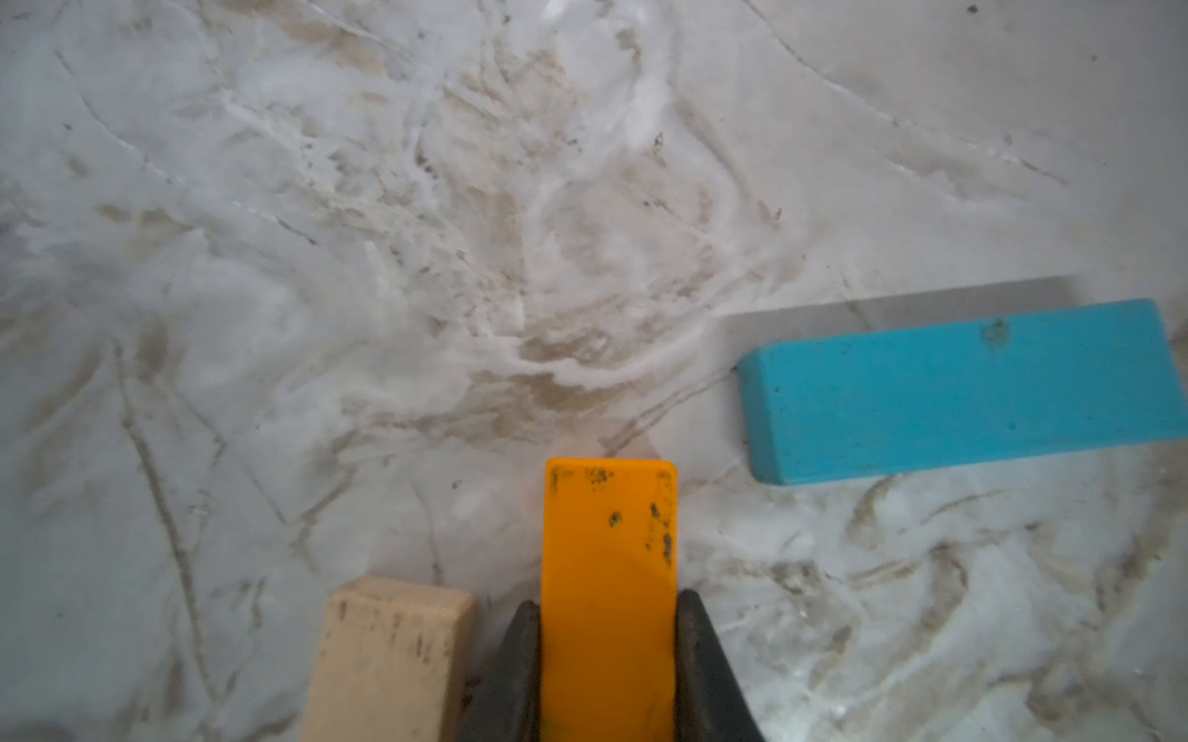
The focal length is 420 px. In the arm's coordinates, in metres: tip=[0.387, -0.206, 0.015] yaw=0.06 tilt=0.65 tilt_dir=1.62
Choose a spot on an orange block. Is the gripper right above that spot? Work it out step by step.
Orange block: pixel (607, 532)
Going straight down, the gripper lands at: (587, 621)
Error right in the picture ≈ 0.004 m
Error up in the picture ≈ 0.020 m
Picture right, in the arm's axes = (cos(yaw), sin(yaw)) = (cos(0.06), sin(0.06)) = (0.998, 0.060)
Picture up, in the arm's axes = (-sin(yaw), cos(yaw)) = (-0.060, 0.998)
Move = error right × picture right + error up × picture up = 0.004 × (0.998, 0.060) + 0.020 × (-0.060, 0.998) = (0.003, 0.020) m
Target = tip + move = (0.387, -0.206) + (0.003, 0.020) = (0.390, -0.186) m
Distance to move = √(0.003² + 0.020²) = 0.02022 m
Lined up (within 0.02 m)? 0.02022 ≥ 0.02, so no
